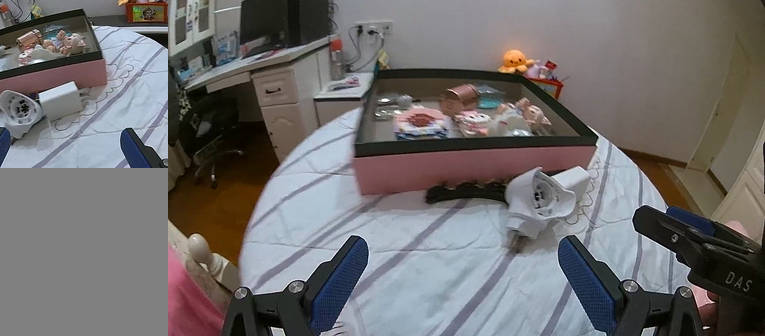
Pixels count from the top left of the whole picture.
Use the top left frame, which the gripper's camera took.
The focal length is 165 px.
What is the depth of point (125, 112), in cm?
20.0
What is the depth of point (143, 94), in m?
0.21
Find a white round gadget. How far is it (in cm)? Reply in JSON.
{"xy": [21, 110], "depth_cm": 20.7}
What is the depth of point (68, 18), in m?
0.40
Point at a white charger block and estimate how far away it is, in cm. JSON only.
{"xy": [63, 100], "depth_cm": 20.7}
